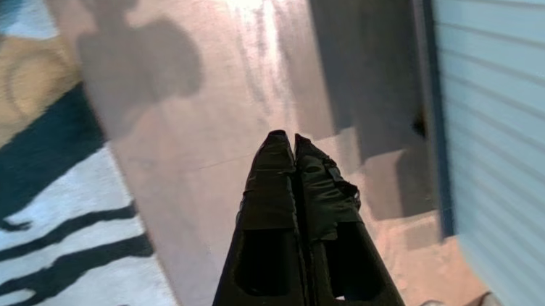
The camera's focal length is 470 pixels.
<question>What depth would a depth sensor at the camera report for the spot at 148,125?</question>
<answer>About 65.8cm</answer>
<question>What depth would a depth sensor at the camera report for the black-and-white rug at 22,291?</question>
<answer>About 71.3cm</answer>
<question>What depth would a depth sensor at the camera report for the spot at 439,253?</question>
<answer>About 81.6cm</answer>
